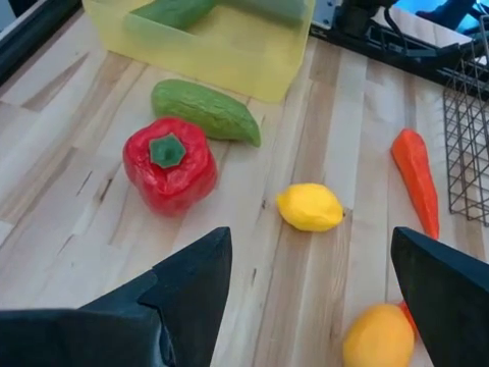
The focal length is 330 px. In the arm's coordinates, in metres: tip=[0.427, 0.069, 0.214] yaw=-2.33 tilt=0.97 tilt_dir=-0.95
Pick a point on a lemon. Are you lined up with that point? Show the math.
Lemon: at (310, 207)
Spot straight below the gripper: (229, 344)
Error right in the picture ≈ 0.063 m
Error up in the picture ≈ 0.119 m
Picture right, in the arm's axes = (cos(yaw), sin(yaw)) = (cos(-2.33), sin(-2.33)) = (-0.688, -0.725)
Picture up, in the arm's axes = (-sin(yaw), cos(yaw)) = (0.725, -0.688)
Move = error right × picture right + error up × picture up = 0.063 × (-0.688, -0.725) + 0.119 × (0.725, -0.688) = (0.043, -0.128) m
Goal = tip + move = (0.427, 0.069) + (0.043, -0.128) = (0.470, -0.059) m
Distance to move = √(0.043² + (-0.128)²) = 0.135 m
Lined up (within 0.02 m)? 0.135 ≥ 0.02, so no
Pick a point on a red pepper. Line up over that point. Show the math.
Red pepper: at (169, 162)
Spot straight below the gripper: (229, 344)
Error right in the picture ≈ -0.071 m
Error up in the picture ≈ 0.123 m
Picture right, in the arm's axes = (cos(yaw), sin(yaw)) = (cos(-2.33), sin(-2.33)) = (-0.688, -0.725)
Picture up, in the arm's axes = (-sin(yaw), cos(yaw)) = (0.725, -0.688)
Move = error right × picture right + error up × picture up = -0.071 × (-0.688, -0.725) + 0.123 × (0.725, -0.688) = (0.138, -0.033) m
Goal = tip + move = (0.427, 0.069) + (0.138, -0.033) = (0.565, 0.036) m
Distance to move = √(0.138² + (-0.033)²) = 0.142 m
Lined up already (within 0.02 m)? 0.142 ≥ 0.02, so no
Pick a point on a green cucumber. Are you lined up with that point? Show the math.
Green cucumber: at (184, 100)
Spot straight below the gripper: (229, 344)
Error right in the picture ≈ -0.075 m
Error up in the picture ≈ 0.225 m
Picture right, in the arm's axes = (cos(yaw), sin(yaw)) = (cos(-2.33), sin(-2.33)) = (-0.688, -0.725)
Picture up, in the arm's axes = (-sin(yaw), cos(yaw)) = (0.725, -0.688)
Move = error right × picture right + error up × picture up = -0.075 × (-0.688, -0.725) + 0.225 × (0.725, -0.688) = (0.215, -0.100) m
Goal = tip + move = (0.427, 0.069) + (0.215, -0.100) = (0.642, -0.031) m
Distance to move = √(0.215² + (-0.100)²) = 0.237 m
Lined up (within 0.02 m)? 0.237 ≥ 0.02, so no
